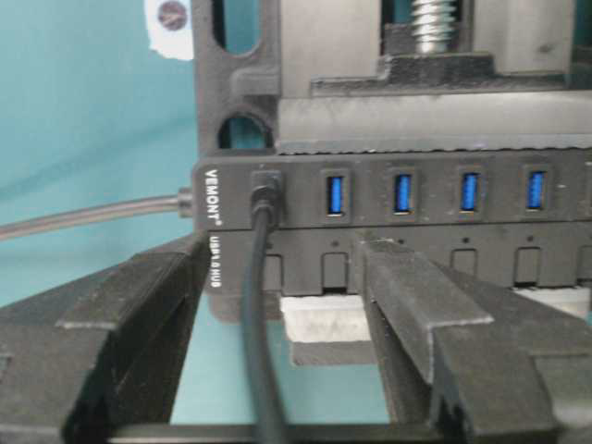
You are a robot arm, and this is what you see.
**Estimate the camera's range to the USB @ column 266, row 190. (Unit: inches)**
7.1 inches.

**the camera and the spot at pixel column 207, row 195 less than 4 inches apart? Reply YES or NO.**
NO

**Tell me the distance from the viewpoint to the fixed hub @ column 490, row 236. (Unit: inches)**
7.4 inches.

